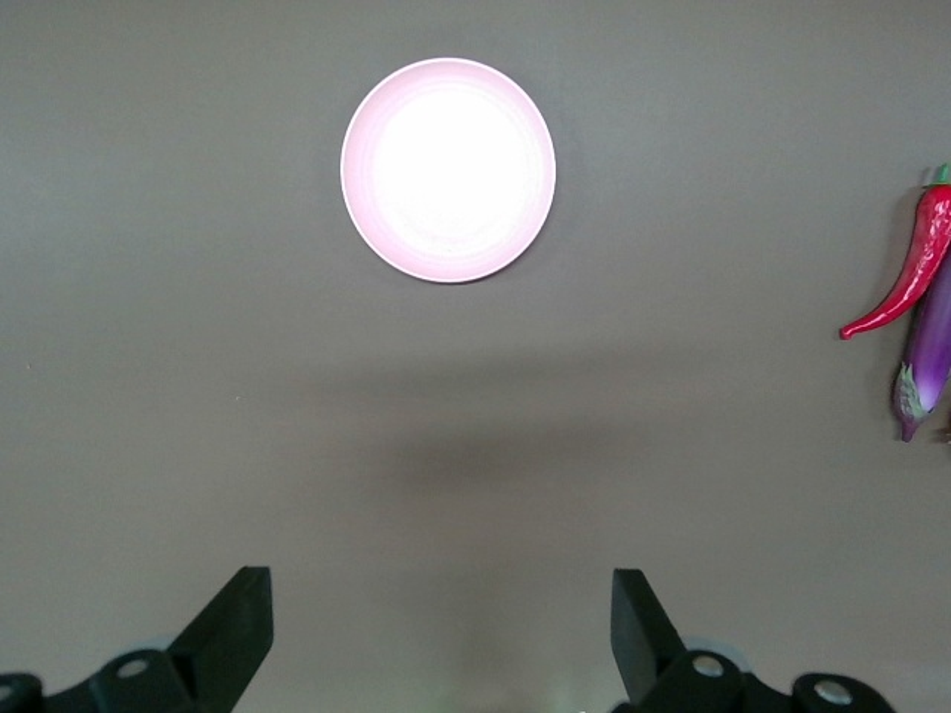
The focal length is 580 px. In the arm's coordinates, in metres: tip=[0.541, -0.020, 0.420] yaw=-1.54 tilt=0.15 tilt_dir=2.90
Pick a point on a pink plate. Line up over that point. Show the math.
Pink plate: pixel (448, 159)
Spot straight below the gripper: (487, 325)
Offset right in the picture ≈ -0.034 m
Offset up in the picture ≈ 0.157 m
Picture right, in the arm's axes = (cos(yaw), sin(yaw)) = (cos(-1.54), sin(-1.54)) = (0.031, -1.000)
Picture up, in the arm's axes = (-sin(yaw), cos(yaw)) = (1.000, 0.031)
Move = offset right × picture right + offset up × picture up = -0.034 × (0.031, -1.000) + 0.157 × (1.000, 0.031) = (0.156, 0.039) m
Goal = tip + move = (0.541, -0.020) + (0.156, 0.039) = (0.697, 0.019) m
Distance to move = √(0.156² + 0.039²) = 0.161 m
Lined up before the move (within 0.02 m)? 0.161 ≥ 0.02, so no
